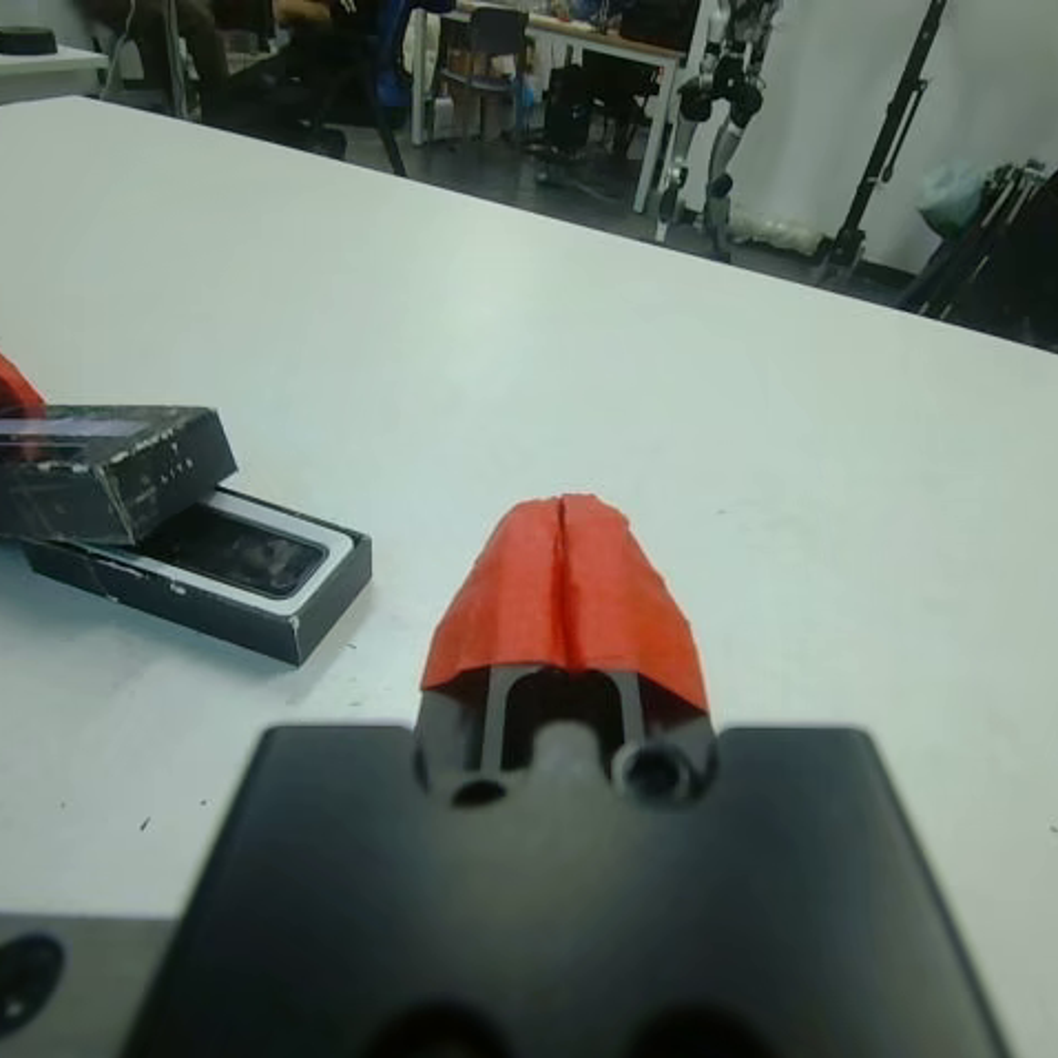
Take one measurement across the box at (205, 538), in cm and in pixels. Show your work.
Physical span ≈ 5.0 cm
Edges: (176, 622), (223, 490)
Span in pixels = √((223 − 176)² + (622 − 490)²) = 140 px
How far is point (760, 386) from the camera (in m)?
0.431
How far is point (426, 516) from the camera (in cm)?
28.3
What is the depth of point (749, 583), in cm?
28.4
